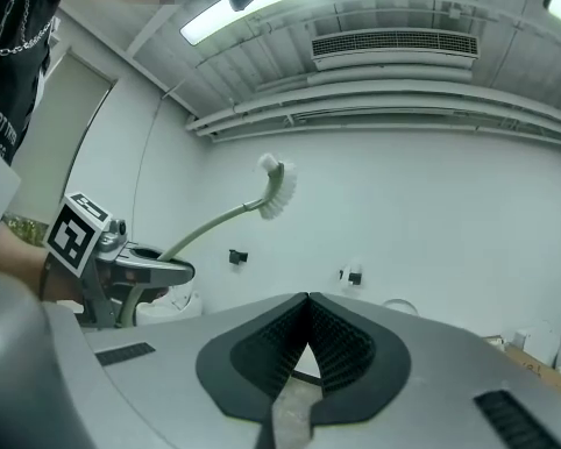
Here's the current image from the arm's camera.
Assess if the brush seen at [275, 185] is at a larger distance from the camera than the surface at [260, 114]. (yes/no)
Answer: No
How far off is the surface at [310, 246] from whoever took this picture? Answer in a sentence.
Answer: It's 1.47 m away.
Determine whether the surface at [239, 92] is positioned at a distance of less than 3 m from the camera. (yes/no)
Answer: Yes
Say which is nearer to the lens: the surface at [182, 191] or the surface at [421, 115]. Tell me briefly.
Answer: the surface at [421, 115]
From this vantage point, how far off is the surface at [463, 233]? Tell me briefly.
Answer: About 0.89 m.
